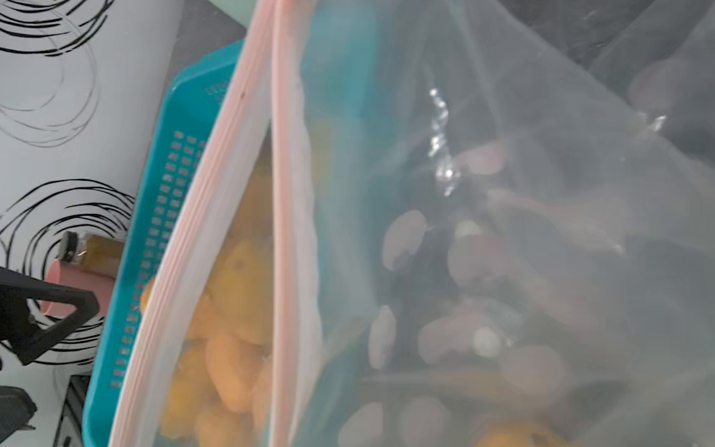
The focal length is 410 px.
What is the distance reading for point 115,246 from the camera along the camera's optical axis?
56.0 cm

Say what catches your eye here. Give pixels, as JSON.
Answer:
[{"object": "zipper bag", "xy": [544, 170]}]

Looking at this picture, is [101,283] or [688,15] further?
[101,283]

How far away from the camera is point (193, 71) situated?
1.204 ft

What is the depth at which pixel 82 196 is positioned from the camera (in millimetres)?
634

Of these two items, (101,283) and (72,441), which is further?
(72,441)

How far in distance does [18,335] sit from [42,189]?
481 mm

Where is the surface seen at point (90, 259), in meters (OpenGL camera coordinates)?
(-0.387, -0.048, -0.527)

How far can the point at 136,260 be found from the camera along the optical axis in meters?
0.376

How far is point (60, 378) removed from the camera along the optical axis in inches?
24.84

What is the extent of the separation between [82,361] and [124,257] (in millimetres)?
441

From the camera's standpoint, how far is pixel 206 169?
78 mm

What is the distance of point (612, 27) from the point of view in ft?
0.889

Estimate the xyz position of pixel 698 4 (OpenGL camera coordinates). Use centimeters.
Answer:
(15.6, 9.6, -24.8)

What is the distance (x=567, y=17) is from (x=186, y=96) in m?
0.313

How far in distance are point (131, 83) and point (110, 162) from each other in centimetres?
13.7

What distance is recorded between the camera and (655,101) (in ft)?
0.807

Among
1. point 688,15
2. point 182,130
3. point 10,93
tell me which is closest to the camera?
point 688,15
